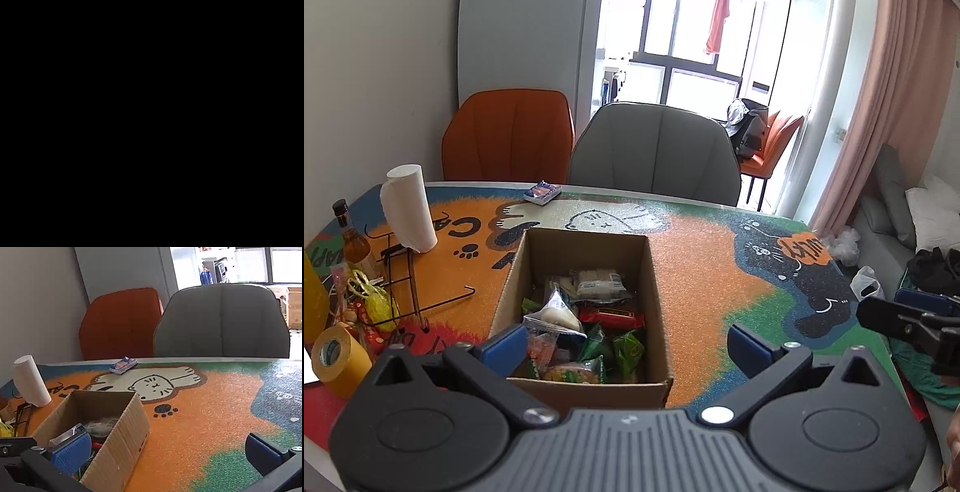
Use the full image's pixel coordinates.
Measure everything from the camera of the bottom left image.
Which is nearer to the camera, would you say: the point at (264, 347) or the point at (5, 254)? Format: JSON
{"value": "point at (264, 347)"}

Is the separation between the tabletop at (224, 421) and the camera under 10 inches? Format: JSON
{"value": false}

How far off is the point at (264, 347) from the tabletop at (224, 421) in inches? Format: JSON
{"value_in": 15.8}

How far back from the lens is the point at (6, 305) in inches? Format: JSON
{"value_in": 35.6}

Need the farther of the point at (160, 379) and the point at (127, 338) from the camera. Format: JSON
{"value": "point at (127, 338)"}

